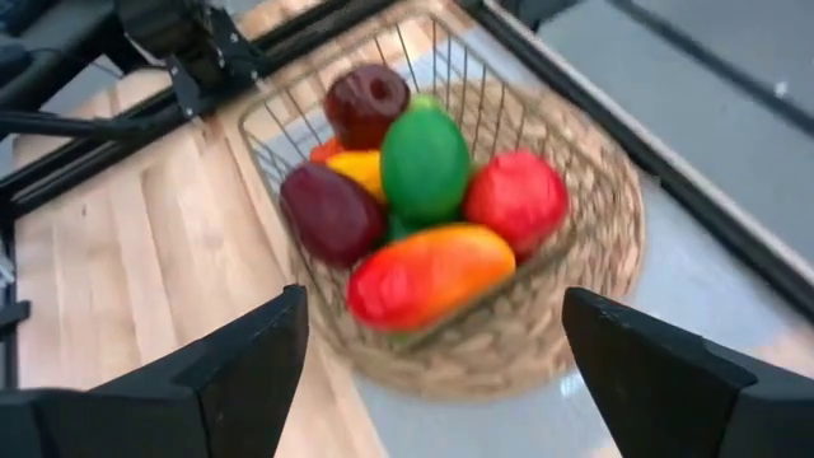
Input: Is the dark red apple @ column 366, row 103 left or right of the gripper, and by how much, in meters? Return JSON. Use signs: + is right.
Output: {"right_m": -0.04}
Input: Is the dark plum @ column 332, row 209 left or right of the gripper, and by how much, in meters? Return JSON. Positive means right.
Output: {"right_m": -0.06}
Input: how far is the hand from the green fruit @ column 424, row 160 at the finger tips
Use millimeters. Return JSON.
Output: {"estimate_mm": 194}
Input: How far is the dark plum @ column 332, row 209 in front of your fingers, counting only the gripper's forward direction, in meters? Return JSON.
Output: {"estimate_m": 0.19}
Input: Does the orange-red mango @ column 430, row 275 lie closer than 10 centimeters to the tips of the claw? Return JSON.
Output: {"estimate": false}
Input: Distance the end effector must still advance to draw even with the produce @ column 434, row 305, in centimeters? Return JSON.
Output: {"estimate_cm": 14}
